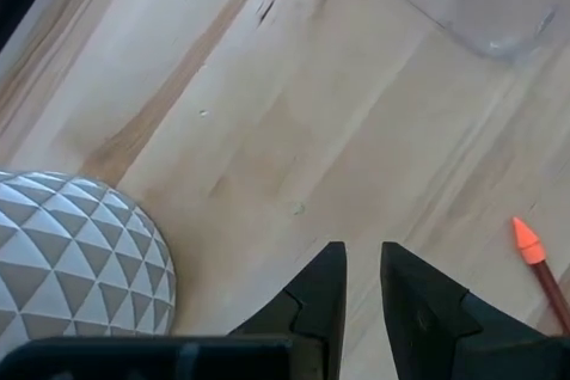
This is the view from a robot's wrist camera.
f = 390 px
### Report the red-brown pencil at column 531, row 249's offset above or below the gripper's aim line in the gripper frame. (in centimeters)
3.8 centimetres down.

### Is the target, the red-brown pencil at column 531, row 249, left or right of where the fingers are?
Right.

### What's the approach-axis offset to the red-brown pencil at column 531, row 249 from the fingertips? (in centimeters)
7.9 centimetres.

